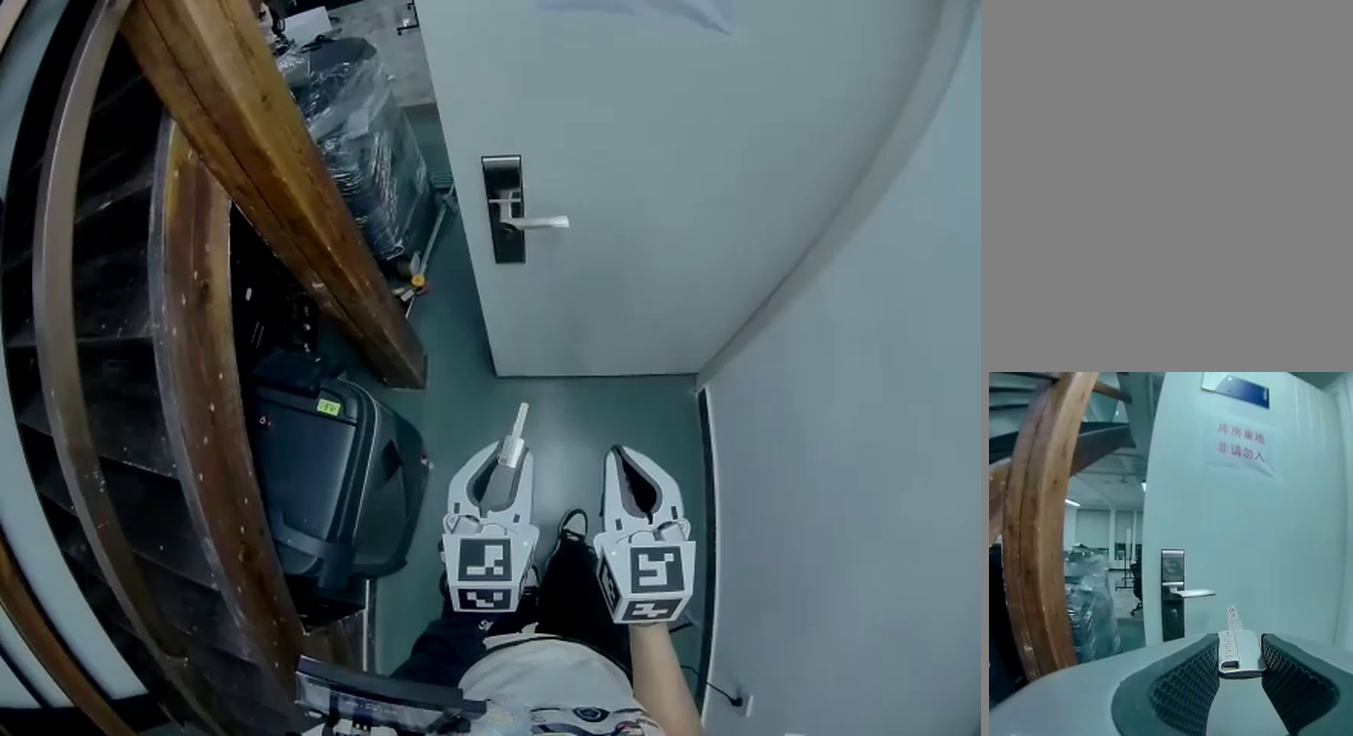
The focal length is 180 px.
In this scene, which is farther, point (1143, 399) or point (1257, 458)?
point (1143, 399)

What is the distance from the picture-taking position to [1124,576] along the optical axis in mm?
4259

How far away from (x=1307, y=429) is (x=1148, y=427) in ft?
5.749

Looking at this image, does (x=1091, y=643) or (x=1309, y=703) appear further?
(x=1091, y=643)

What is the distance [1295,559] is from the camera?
23.39 inches

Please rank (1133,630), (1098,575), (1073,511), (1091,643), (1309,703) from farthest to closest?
(1073,511) > (1133,630) > (1098,575) > (1091,643) > (1309,703)

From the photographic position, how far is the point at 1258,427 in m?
0.547

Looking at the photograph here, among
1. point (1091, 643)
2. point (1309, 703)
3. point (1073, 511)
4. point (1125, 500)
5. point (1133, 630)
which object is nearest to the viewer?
point (1309, 703)

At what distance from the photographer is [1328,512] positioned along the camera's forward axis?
1.910 ft

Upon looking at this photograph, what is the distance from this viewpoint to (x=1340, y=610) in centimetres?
61.4

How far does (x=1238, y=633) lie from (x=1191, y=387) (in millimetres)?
771

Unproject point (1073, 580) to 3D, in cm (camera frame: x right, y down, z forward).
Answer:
(-53.9, 14.2, 104.5)

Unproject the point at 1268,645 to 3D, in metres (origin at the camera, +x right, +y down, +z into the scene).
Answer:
(0.047, 0.049, 0.081)

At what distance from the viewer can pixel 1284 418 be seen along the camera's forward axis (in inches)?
21.39

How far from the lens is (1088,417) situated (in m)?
2.306

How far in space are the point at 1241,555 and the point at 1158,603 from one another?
12.25 inches

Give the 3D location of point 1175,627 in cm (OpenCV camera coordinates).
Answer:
(0.5, 23.7, 59.0)

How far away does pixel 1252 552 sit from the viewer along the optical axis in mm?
587

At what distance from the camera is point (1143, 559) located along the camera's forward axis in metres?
0.577

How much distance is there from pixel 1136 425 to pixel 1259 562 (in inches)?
78.29

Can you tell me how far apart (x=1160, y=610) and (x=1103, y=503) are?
3935 mm

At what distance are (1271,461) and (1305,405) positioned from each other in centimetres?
39.6
